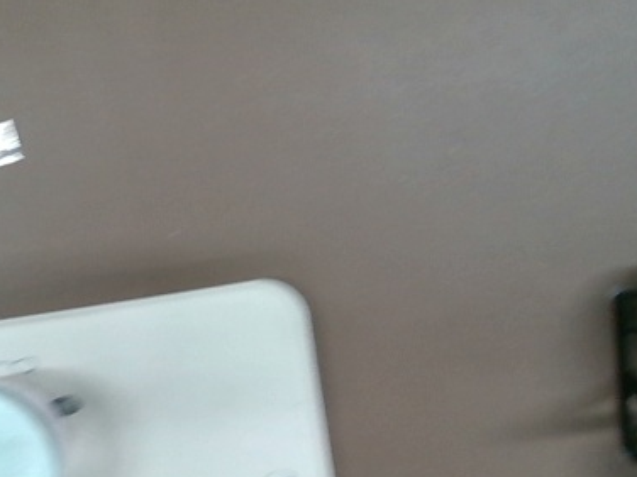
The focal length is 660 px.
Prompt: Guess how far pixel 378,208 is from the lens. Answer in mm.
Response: 490 mm.

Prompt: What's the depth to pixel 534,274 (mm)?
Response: 502 mm.

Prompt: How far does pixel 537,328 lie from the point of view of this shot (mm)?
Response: 507 mm.

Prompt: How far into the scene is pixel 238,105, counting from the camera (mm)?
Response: 477 mm.

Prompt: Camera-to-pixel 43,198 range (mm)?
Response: 475 mm.

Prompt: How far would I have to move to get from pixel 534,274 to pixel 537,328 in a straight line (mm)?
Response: 41 mm.

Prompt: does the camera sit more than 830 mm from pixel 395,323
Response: No.

